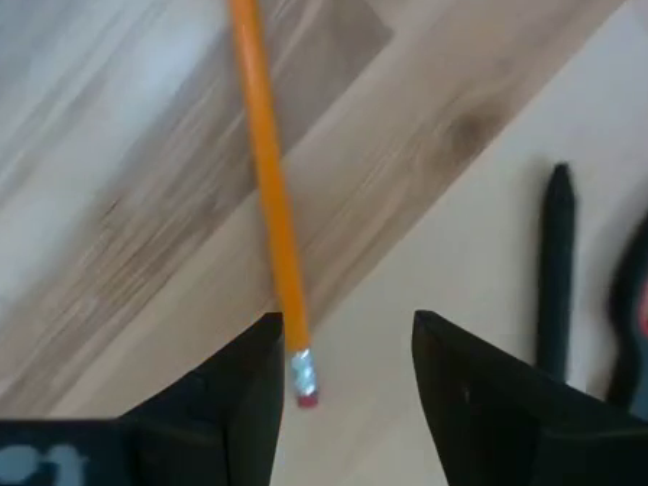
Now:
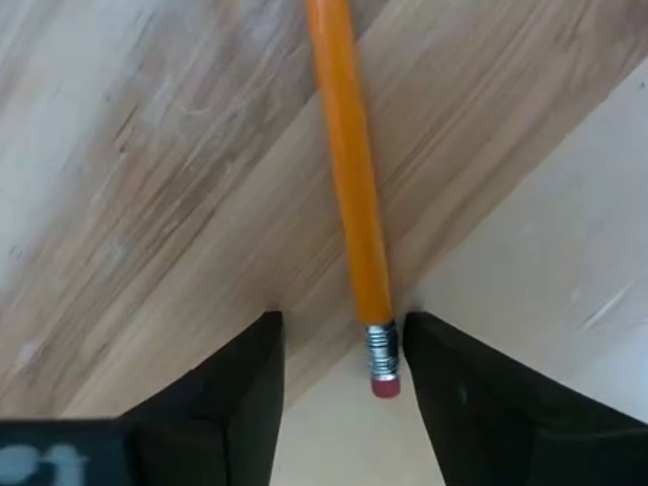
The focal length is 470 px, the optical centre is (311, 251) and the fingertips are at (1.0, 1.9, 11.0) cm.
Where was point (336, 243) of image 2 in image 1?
[265, 292]
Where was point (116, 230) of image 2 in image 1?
[93, 287]
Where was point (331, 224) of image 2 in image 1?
[261, 280]
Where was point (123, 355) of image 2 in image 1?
[89, 387]
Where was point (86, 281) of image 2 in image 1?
[63, 326]
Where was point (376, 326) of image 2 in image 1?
[299, 351]
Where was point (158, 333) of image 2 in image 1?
[119, 370]
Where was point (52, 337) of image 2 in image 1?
[27, 373]
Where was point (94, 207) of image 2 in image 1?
[77, 269]
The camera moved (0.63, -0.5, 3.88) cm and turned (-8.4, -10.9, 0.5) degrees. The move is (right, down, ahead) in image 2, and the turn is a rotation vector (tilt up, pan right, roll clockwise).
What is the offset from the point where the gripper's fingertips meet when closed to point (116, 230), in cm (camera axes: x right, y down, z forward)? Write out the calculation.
Same point in image 1: (93, 287)
Lens distortion: small
With the camera's turn undone = (93, 287) rotated by (8.4, 10.9, -0.5) degrees = (194, 219)
Disparity in x = 194 - 116 = 78 px
Pixels from centre = 194 - 311 = -117 px
Depth = (focal length * move right - pixels from centre * move ahead) / disparity = (470 * 0.63 - (-117) * 3.88) / 78 = (296.1 - (-453.96)) / 78 = 750.06 / 78 = 9.6 cm
Right of the camera = (x - centre x) * depth / focal length = (116 - 311) * 9.6 / 470 = -4.0 cm
Down from the camera = (y - centre y) * depth / focal length = (230 - 251) * 9.6 / 470 = -0.4 cm
From the fingertips = (right, down, depth) - fingertips = (-4.0, -0.4, 9.6) - (1.0, 1.9, 11.0) = (-5.0, -2.3, -1.4) cm
Is that point where the fingertips would close? no
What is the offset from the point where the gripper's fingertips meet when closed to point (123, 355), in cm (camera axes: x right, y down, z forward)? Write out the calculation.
Same point in image 1: (89, 387)
Lens distortion: small
With the camera's turn undone = (89, 387) rotated by (8.4, 10.9, -0.5) degrees = (196, 310)
Disparity in x = 196 - 123 = 73 px
Pixels from centre = 196 - 311 = -115 px
Depth = (focal length * move right - pixels from centre * move ahead) / disparity = (470 * 0.63 - (-115) * 3.88) / 73 = (296.1 - (-446.2)) / 73 = 742.3 / 73 = 10.2 cm
Right of the camera = (x - centre x) * depth / focal length = (123 - 311) * 10.2 / 470 = -4.1 cm
Down from the camera = (y - centre y) * depth / focal length = (355 - 251) * 10.2 / 470 = 2.3 cm
From the fingertips = (right, down, depth) - fingertips = (-4.1, 2.3, 10.2) - (1.0, 1.9, 11.0) = (-5.1, 0.4, -0.8) cm
Is that point where the fingertips would close? no
